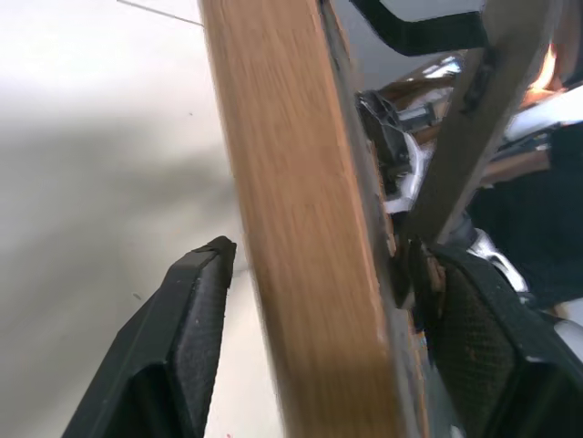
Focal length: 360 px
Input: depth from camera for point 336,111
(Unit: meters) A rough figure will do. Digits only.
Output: 0.08
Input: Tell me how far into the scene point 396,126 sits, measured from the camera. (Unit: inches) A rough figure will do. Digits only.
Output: 8
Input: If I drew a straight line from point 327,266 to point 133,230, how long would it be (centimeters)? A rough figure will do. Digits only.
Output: 19
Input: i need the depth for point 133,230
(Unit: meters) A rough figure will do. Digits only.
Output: 0.23
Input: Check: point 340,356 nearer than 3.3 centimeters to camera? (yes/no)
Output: no
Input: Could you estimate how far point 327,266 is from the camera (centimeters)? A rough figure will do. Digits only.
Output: 8
